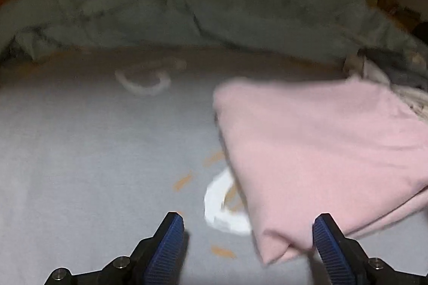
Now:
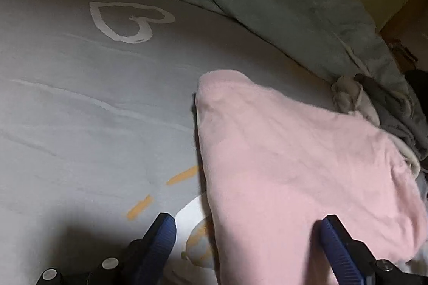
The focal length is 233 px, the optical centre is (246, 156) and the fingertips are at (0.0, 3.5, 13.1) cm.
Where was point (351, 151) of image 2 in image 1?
[353, 106]
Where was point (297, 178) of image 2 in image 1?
[304, 138]
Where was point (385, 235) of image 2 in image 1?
[396, 163]
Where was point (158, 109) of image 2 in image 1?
[187, 126]
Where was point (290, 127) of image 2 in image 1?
[293, 105]
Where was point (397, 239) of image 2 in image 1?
[410, 164]
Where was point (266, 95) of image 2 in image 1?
[269, 88]
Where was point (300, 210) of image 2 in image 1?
[310, 160]
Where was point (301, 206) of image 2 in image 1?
[310, 156]
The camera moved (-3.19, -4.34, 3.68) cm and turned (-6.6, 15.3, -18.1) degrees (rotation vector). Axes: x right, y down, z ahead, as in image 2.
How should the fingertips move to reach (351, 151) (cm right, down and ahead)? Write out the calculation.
Same point in image 1: (353, 106)
Lens distortion: noticeable, but triangulation still works here
Corrected for the turn = (353, 106) rotated by (6.6, -15.3, 18.1) degrees = (300, 108)
Shift in x = 300 - 351 = -51 px
Pixels from centre = 300 - 246 = 54 px
Depth = (focal length * move right - pixels from centre * move ahead) / shift = (233 * (-3.19) - 54 * 3.68) / (-51) = (-743.27 - 198.72) / (-51) = -941.99 / (-51) = 18.5 cm
Right of the camera: about 9.0 cm
Down from the camera: about -0.4 cm
Offset = (right, down, depth) - fingertips = (9.0, -0.4, 18.5) - (0.0, 3.5, 13.1) = (9.0, -3.9, 5.4) cm
Between the fingers? no
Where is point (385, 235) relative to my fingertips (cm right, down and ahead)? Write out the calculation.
Same point in image 1: (396, 163)
Lens distortion: too large to triangulate
Depth by eye: about 13.6 cm
Right of the camera: about 9.7 cm
Down from the camera: about 5.6 cm
Offset = (right, down, depth) - fingertips = (9.7, 5.6, 13.6) - (0.0, 3.5, 13.1) = (9.7, 2.1, 0.5) cm
Between the fingers? no
